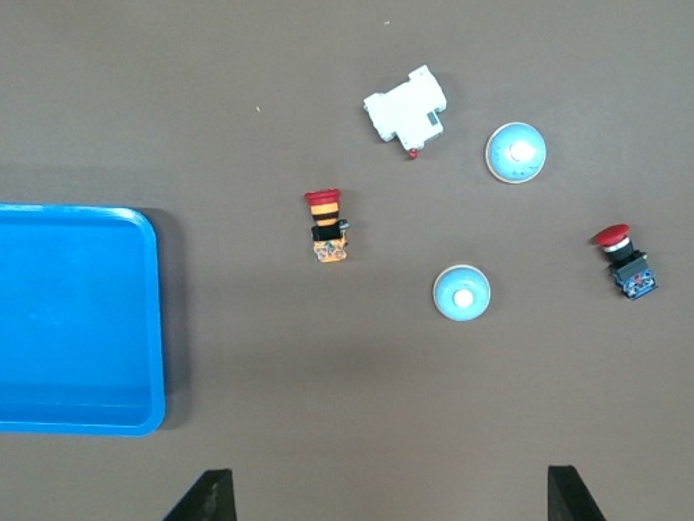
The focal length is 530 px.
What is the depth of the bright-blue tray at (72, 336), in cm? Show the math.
True span ≈ 26.2 cm
Opposite edges: (73, 206), (73, 433)
Span in pixels = 433 - 206 = 227 px
Depth = focal length · true span / span in pixels = 530 · 26.2 / 227 = 61.2 cm
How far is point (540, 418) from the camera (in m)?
0.63
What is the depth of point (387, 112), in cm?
54.4
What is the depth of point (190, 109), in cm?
58.2
